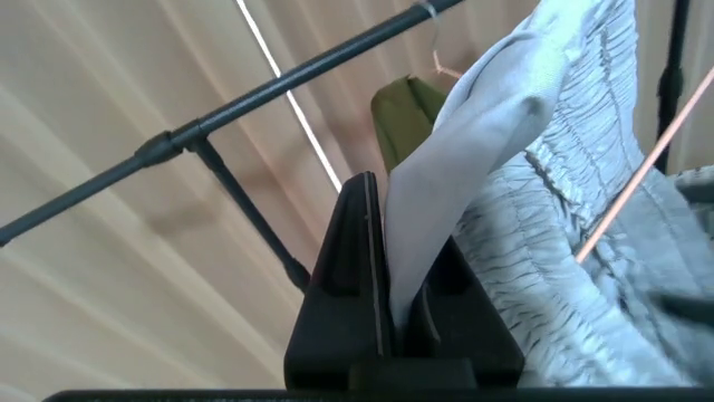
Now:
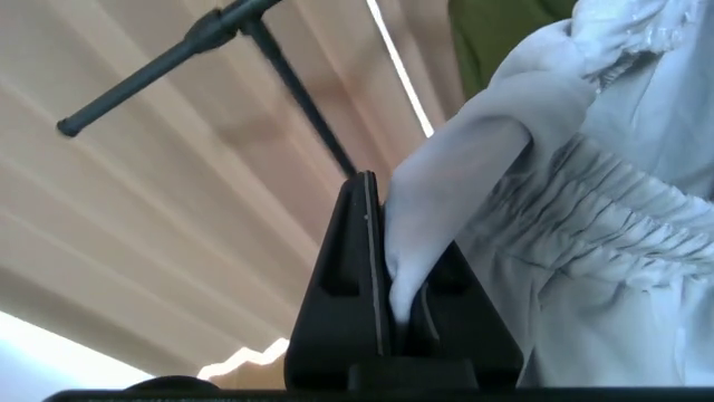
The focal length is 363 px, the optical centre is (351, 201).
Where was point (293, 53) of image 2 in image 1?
[227, 149]
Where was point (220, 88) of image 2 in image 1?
[153, 181]
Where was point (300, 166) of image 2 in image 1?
[232, 248]
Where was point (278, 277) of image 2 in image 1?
[208, 361]
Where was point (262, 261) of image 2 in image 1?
[191, 346]
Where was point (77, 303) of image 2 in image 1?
out of view
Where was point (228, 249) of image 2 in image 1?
[153, 338]
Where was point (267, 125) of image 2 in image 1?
[199, 212]
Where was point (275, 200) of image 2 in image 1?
[206, 282]
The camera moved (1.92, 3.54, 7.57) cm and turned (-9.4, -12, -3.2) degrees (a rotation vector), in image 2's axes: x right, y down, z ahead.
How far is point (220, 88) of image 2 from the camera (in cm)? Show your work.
Match in image 1: (153, 181)
Lens distortion: small
Corrected for the turn = (153, 181) rotated by (9.4, 12, 3.2) degrees = (242, 116)
Disparity in y = 116 − 88 = 28 px
Pixels from centre = 116 − 201 = -85 px
Depth = (focal length × move down − pixels from centre × move ahead) / disparity = (363 × 3.54 − (-85) × 7.57) / 28 = (1285.02 − (-643.45)) / 28 = 1928.47 / 28 = 68.9 cm
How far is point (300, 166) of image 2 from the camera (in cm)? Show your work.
Match in image 1: (232, 248)
Lens distortion: small
Corrected for the turn = (232, 248) rotated by (9.4, 12, 3.2) degrees = (312, 183)
Disparity in y = 183 − 166 = 17 px
Pixels from centre = 183 − 201 = -18 px
Depth = (focal length × move down − pixels from centre × move ahead) / disparity = (363 × 3.54 − (-18) × 7.57) / 17 = (1285.02 − (-136.26)) / 17 = 1421.28 / 17 = 83.6 cm
